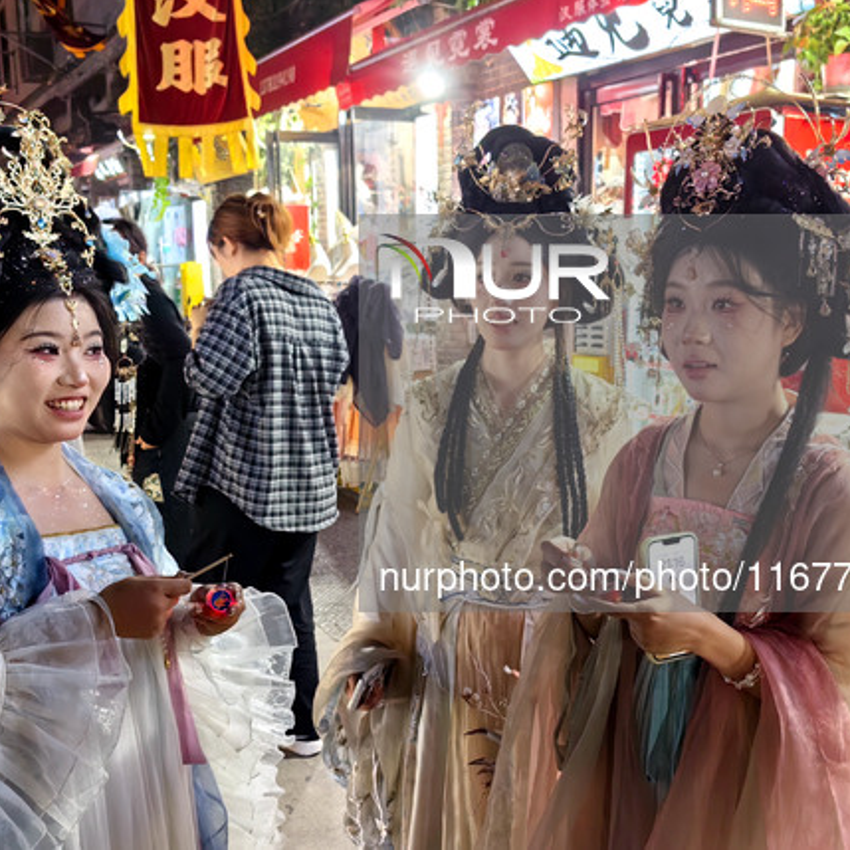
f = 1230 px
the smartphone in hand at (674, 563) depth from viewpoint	133.9 cm
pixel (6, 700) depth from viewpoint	147.0 cm
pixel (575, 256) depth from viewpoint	138.6 cm
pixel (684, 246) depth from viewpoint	132.9 cm
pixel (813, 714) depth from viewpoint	134.1 cm
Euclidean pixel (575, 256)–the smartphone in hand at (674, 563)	35.8 cm
